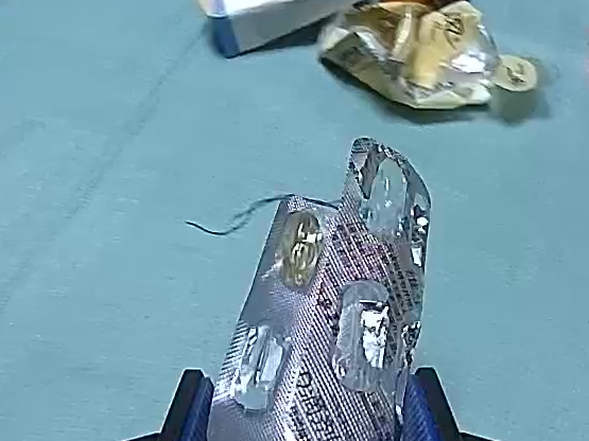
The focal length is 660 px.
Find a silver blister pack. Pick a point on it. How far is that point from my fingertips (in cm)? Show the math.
Where the fingertips would meet: pixel (311, 417), depth ≈ 12.9 cm
Silver blister pack: pixel (305, 420), depth ≈ 11.4 cm
Ahead = object depth - fingertip depth = 11.4 - 12.9 = -1.5 cm
Right of the fingertips ≈ -0.1 cm
Down from the fingertips ≈ -0.4 cm
Distance = √(ahead² + right² + down²) = √((-1.5)² + (-0.1)² + (-0.4)²) = 1.6 cm
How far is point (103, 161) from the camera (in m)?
0.257
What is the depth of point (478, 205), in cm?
24.2
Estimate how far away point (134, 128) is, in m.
0.267
